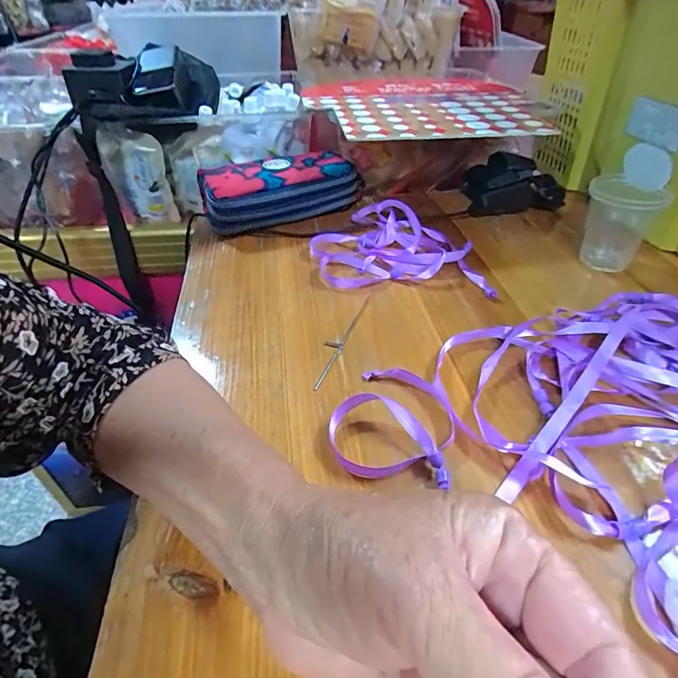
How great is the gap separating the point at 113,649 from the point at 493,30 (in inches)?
52.94

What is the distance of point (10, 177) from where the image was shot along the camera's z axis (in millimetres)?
567

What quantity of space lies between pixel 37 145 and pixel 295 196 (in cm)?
32.3

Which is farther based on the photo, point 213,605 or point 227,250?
point 227,250

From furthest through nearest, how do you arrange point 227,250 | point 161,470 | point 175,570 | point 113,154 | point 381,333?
point 113,154 → point 227,250 → point 381,333 → point 175,570 → point 161,470

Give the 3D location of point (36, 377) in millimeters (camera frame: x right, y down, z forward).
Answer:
(-162, 21, 234)

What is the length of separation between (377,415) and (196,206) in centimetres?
48.2

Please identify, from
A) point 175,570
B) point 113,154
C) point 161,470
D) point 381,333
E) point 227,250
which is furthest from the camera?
point 113,154

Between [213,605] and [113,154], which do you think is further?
[113,154]

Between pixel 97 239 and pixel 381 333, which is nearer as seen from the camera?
pixel 381 333

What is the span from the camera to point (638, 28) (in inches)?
19.68

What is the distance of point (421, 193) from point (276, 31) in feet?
1.343

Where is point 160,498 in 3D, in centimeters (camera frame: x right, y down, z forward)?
(-8.4, 7.5, 20.5)

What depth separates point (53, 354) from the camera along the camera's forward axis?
0.785ft

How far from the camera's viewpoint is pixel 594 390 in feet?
0.996

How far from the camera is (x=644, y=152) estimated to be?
1.522ft

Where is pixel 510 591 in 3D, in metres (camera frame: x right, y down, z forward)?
(0.049, 0.072, 0.125)

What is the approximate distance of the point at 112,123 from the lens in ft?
1.733

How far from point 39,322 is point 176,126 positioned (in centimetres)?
40.8

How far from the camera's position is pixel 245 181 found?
19.31 inches

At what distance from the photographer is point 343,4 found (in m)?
0.681

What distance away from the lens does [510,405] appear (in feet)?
0.990

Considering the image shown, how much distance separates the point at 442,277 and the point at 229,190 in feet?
0.835
